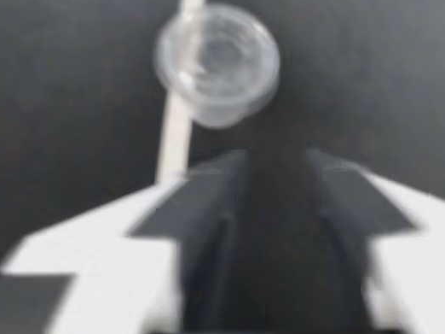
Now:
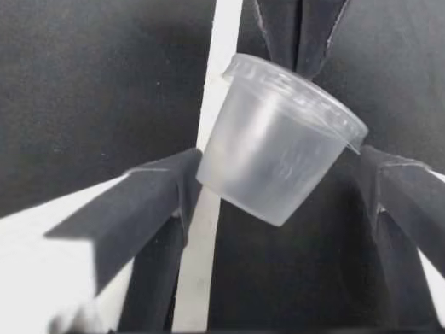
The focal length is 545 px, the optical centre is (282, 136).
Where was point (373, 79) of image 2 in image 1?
[301, 41]
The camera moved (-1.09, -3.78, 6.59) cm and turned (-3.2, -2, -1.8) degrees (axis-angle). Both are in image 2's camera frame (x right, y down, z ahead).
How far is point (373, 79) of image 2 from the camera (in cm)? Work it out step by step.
Match in image 1: (301, 41)
Lens distortion: small
Corrected for the turn = (301, 41) rotated by (3.2, 2, 1.8) degrees = (324, 10)
Disparity in y = 10 - 79 = -69 px
Pixels from centre = 10 - 136 = -126 px
Depth = (focal length * move down - pixels from centre * move ahead) / disparity = (545 * (-3.78) - (-126) * 6.59) / (-69) = (-2060.1 - (-830.34)) / (-69) = -1229.76 / (-69) = 17.8 cm
